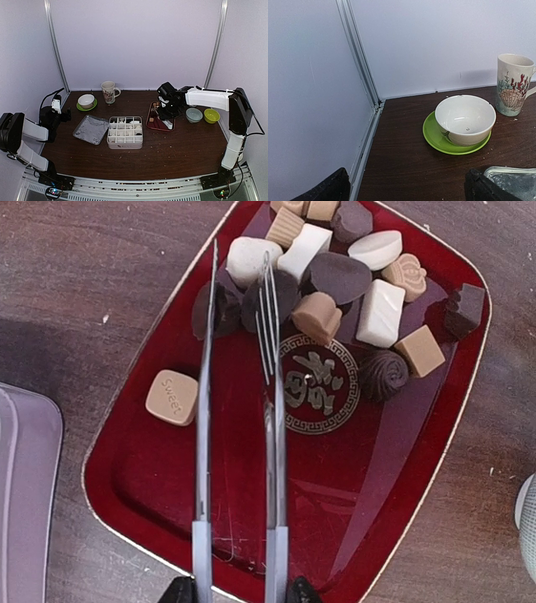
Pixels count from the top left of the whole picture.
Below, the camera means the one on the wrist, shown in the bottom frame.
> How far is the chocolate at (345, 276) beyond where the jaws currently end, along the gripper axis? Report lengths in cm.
About 10.7 centimetres, forward only.
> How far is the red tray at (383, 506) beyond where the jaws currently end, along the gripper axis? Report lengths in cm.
About 7.1 centimetres, forward only.
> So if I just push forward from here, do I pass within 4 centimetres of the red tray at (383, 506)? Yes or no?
No
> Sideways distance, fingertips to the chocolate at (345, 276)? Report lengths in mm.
56 millimetres right, roughly.
